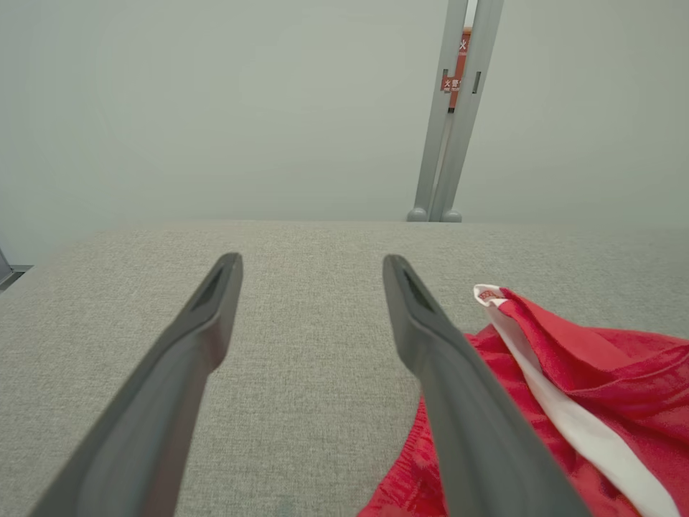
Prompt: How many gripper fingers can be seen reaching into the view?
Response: Two gripper fingers are visible.

Prompt: depth check: the point at [42, 368] beyond the point at [574, 285]? True or false?
Response: false

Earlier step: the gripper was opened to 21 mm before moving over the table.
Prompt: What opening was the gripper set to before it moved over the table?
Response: 21 mm

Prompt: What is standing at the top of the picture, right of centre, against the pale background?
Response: Grey metal posts

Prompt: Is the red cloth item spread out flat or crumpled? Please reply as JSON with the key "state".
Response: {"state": "crumpled"}

